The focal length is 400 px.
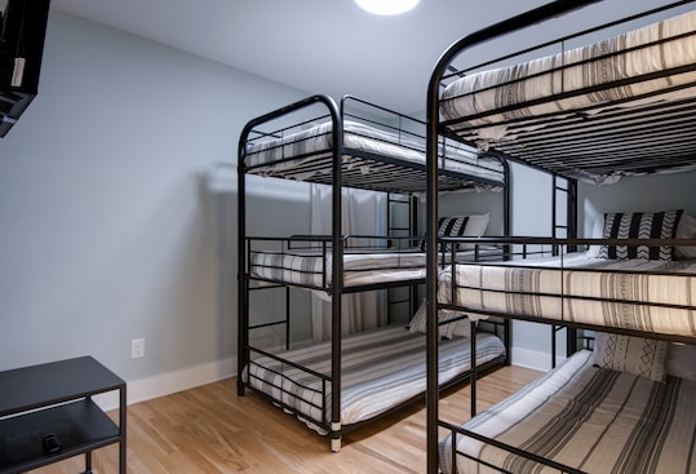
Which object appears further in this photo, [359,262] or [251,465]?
[359,262]

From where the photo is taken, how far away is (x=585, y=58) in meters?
1.05

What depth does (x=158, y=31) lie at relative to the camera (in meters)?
2.39

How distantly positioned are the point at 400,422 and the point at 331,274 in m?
0.93

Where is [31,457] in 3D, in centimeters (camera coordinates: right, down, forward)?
(-95, 67, 126)

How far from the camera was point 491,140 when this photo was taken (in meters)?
1.58

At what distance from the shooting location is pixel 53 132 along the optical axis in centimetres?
219

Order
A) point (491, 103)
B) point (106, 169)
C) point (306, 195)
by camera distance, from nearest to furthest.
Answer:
point (491, 103), point (106, 169), point (306, 195)

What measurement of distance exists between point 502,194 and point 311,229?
1.57 meters

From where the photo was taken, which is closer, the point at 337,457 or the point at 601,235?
the point at 337,457

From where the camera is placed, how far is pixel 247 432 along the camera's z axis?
2074 mm

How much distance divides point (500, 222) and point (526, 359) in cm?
109

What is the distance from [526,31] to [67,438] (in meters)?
2.83

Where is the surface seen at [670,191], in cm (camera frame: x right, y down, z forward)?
(199, -28, 238)

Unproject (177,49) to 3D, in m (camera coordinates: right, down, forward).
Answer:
(-1.08, -1.19, 2.61)

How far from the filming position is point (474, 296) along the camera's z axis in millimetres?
1379

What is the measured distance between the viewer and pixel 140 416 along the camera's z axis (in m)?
2.27

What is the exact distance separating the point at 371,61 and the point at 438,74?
143 centimetres

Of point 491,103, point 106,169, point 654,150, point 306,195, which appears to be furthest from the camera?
point 306,195

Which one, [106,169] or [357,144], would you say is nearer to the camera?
[357,144]

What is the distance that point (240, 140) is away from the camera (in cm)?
256

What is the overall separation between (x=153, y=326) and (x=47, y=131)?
1211mm

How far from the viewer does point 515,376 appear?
2820 mm
